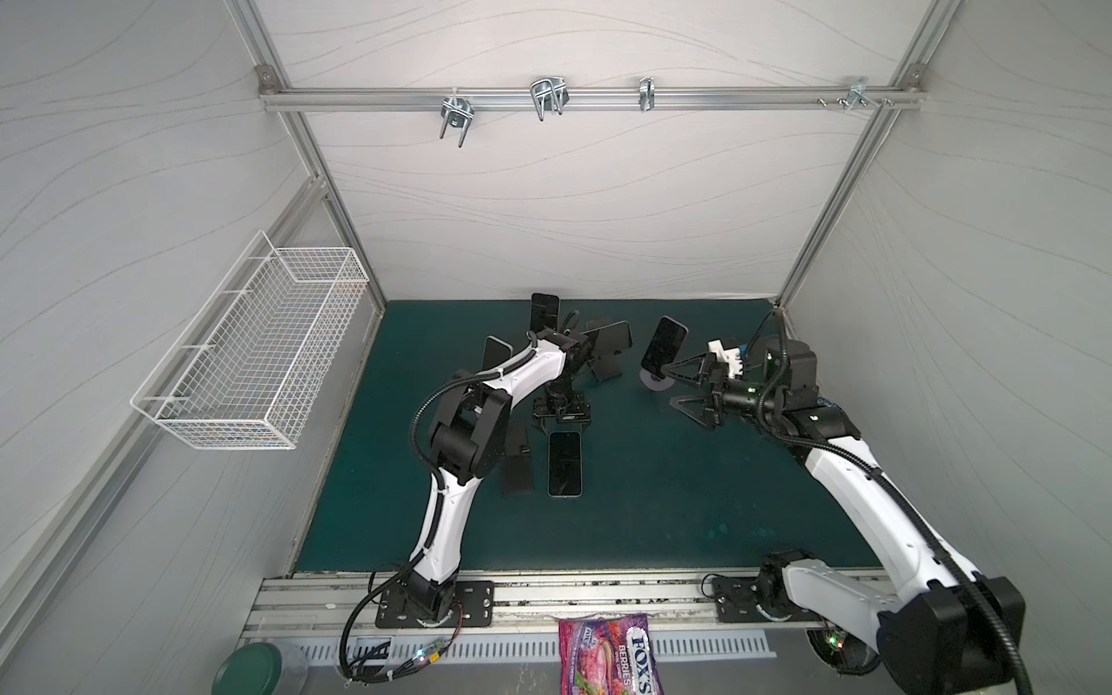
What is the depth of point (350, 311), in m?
0.763
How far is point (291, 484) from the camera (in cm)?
85.9
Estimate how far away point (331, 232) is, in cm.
102.2
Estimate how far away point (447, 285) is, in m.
1.205
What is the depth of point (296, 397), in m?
0.612
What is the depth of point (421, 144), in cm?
91.8
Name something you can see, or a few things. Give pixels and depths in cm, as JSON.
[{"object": "right tilted black phone", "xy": [669, 330], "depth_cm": 97.6}, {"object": "front phone black landscape", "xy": [567, 469], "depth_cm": 90.0}, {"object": "centre landscape black phone", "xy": [588, 344], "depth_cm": 87.1}, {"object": "white wire basket", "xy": [255, 358], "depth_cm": 70.5}]
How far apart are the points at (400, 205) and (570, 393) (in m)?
0.613
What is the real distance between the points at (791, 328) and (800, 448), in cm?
79.8
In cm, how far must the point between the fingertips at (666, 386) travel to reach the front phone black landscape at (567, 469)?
30.3
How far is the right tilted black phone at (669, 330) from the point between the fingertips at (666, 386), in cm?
25.9
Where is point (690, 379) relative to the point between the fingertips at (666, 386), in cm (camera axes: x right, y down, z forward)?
1.7, -2.0, -8.3
